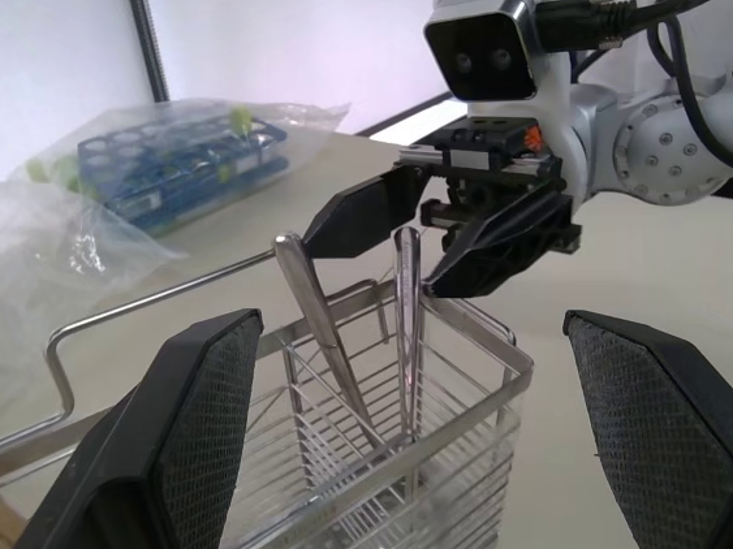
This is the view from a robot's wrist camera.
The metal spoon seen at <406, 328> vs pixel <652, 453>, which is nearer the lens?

Pixel <652, 453>.

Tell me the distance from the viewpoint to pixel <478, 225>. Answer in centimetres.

~18.3 cm.

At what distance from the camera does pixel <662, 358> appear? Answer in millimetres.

~73 mm.

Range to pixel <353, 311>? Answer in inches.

~9.0 in.

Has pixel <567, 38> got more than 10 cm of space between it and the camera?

Yes.

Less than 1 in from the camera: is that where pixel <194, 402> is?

No.

